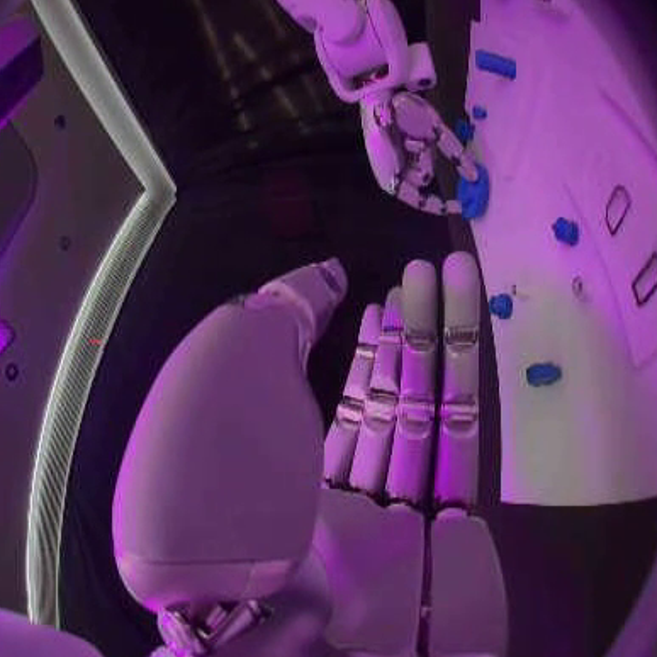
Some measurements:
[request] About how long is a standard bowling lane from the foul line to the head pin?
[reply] It is about 60 feet, or roughly 18 meters, long.
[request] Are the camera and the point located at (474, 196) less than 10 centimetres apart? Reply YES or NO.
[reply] NO
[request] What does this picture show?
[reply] Two robotic hands are next to a pale surface with several small blue pieces on it, under purple-tinted light.
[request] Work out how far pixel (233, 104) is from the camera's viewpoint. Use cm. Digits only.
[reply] 110.4
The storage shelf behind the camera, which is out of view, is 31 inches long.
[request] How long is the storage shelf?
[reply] The storage shelf is 31 inches long.
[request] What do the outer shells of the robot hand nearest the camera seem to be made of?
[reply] Smooth hard plastic
